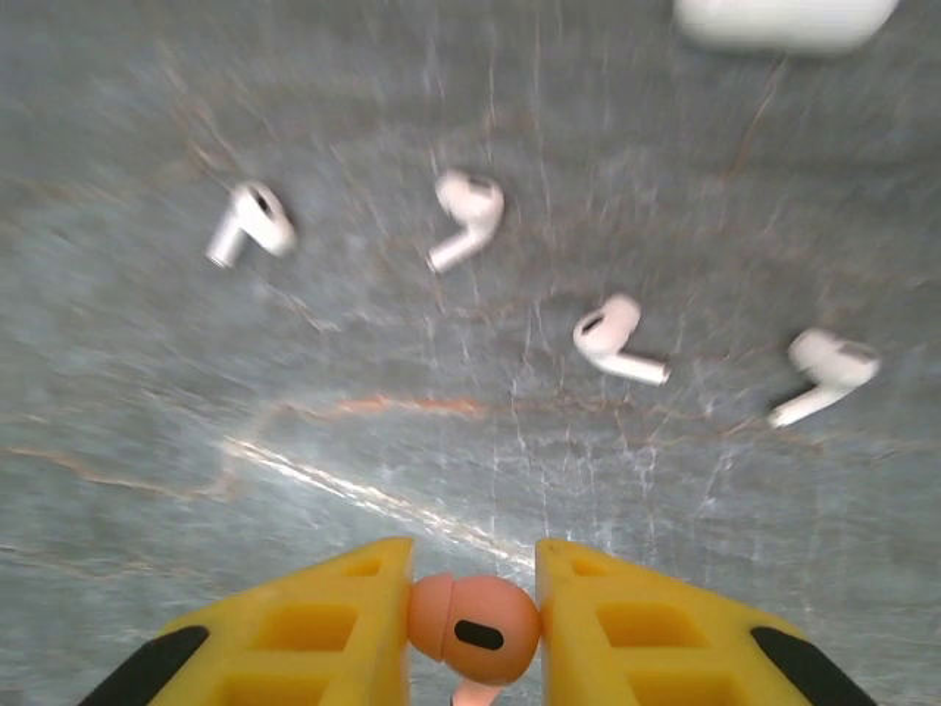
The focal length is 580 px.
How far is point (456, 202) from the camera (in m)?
0.181
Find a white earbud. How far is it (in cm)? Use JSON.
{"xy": [838, 364], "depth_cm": 16.9}
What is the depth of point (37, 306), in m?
0.219
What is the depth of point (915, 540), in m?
0.181
